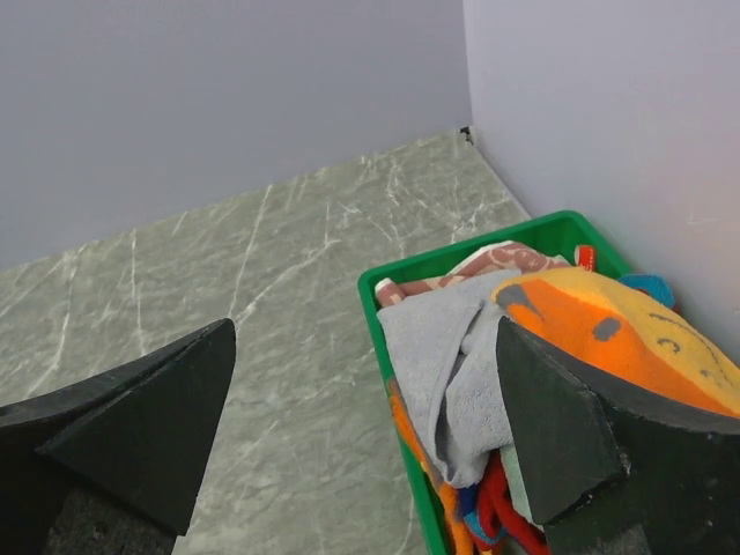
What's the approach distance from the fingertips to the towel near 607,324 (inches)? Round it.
About 3 in along the axis.
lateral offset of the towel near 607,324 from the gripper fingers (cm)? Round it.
I'd say 15 cm to the right.
